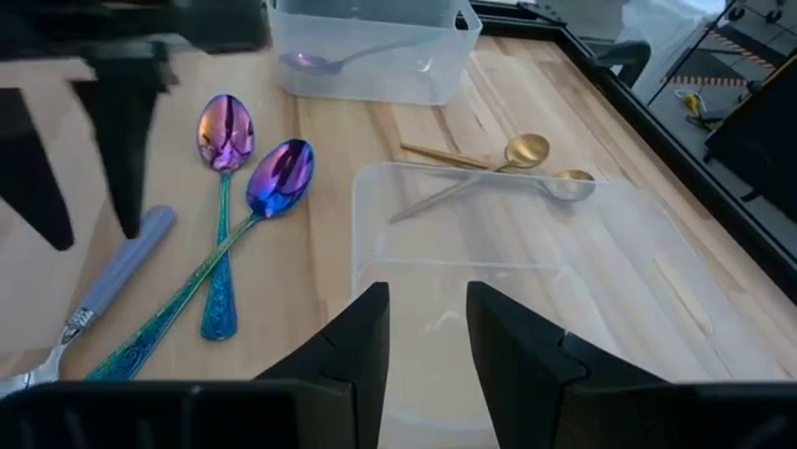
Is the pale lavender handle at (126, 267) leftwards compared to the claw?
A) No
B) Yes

B

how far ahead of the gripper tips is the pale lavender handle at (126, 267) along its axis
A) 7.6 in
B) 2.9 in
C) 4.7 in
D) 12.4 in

C

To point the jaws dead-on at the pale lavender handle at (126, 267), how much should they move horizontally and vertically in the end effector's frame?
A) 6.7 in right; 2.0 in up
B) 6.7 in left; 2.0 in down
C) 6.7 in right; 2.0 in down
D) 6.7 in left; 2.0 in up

B

